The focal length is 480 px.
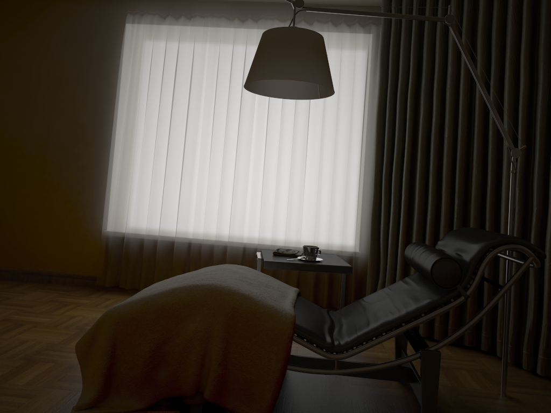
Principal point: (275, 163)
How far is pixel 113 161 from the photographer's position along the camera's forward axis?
12.8ft

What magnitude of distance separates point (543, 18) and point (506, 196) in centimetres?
107

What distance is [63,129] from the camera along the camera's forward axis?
13.3 ft

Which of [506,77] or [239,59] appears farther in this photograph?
[239,59]

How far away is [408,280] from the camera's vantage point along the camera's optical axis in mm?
2315

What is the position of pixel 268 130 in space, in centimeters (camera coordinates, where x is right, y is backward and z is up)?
(-6, -379, 27)

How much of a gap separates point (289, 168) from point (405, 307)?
197 cm

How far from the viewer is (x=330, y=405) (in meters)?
2.06

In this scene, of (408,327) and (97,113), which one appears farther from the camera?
(97,113)

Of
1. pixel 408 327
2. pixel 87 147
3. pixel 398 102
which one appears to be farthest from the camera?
pixel 87 147

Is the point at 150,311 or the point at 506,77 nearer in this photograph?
the point at 150,311

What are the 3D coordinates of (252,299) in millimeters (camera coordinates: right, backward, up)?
(-95, -1923, -549)

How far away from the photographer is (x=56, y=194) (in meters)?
4.01

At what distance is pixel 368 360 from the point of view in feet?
8.77

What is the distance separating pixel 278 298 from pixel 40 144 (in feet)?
9.56

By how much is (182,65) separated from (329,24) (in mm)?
1241

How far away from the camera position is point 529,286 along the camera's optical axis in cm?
269

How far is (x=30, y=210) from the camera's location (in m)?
4.02

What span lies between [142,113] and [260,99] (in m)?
0.98

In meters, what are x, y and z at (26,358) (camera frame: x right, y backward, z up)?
(-1.22, -2.33, -0.96)

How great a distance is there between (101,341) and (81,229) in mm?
2255

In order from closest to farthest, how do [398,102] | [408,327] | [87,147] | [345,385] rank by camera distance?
[408,327], [345,385], [398,102], [87,147]

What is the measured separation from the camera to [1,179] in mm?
4062
